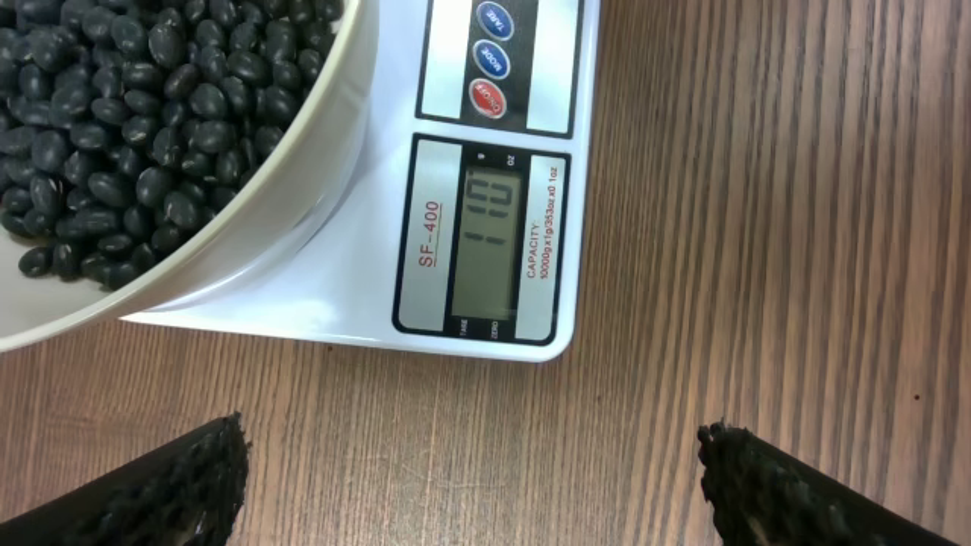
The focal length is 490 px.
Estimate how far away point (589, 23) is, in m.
0.176
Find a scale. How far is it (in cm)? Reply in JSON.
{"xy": [436, 267], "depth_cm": 16.5}
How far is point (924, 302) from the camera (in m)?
0.183
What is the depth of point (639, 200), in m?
0.186
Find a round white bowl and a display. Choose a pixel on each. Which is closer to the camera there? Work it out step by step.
Round white bowl: at (298, 184), depth ~ 9.8 cm
Display: at (493, 187), depth ~ 16.8 cm
Compare the depths: 9.8 < 16.8
Answer: round white bowl
